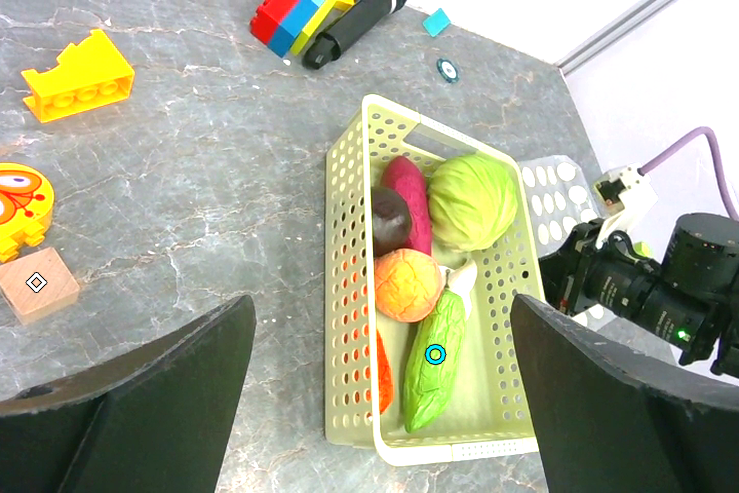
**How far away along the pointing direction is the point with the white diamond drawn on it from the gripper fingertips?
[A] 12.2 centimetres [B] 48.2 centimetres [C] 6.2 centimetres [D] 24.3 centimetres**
[C] 6.2 centimetres

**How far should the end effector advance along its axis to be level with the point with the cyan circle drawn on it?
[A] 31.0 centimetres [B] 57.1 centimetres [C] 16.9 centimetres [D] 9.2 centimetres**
[D] 9.2 centimetres

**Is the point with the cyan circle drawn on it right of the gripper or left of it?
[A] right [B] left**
[A] right

